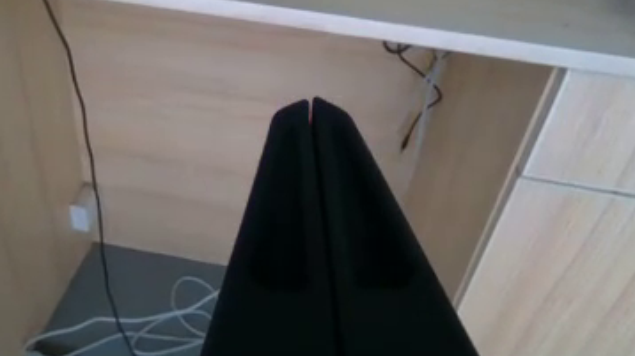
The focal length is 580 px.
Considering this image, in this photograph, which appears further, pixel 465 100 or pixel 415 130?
pixel 415 130

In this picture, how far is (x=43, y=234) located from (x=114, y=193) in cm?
20.4

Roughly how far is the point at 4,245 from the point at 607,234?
3.178ft

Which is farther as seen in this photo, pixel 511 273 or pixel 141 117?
pixel 141 117

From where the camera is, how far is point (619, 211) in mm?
638

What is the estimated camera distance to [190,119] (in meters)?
1.197

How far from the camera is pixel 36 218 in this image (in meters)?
1.148

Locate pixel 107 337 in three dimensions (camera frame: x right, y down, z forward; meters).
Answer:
(-0.459, 0.354, 1.291)

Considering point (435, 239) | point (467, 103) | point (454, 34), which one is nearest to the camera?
point (454, 34)

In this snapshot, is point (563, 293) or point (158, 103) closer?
point (563, 293)

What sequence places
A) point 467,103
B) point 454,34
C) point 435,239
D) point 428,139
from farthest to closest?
point 428,139, point 435,239, point 467,103, point 454,34

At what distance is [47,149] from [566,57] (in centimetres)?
96.3

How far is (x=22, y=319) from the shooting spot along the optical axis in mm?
1180

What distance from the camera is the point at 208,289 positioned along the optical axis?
4.616ft

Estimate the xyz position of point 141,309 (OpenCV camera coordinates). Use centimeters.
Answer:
(-40.1, 30.4, 134.8)

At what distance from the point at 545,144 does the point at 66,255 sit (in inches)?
43.05

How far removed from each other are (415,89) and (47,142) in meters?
0.724

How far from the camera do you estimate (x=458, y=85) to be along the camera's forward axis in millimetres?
898

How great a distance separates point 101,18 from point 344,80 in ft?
1.550

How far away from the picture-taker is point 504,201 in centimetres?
64.9

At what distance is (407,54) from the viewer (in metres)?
1.038

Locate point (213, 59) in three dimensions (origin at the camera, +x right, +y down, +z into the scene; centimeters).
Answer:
(-19.2, -22.5, 110.0)

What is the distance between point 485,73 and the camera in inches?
30.46
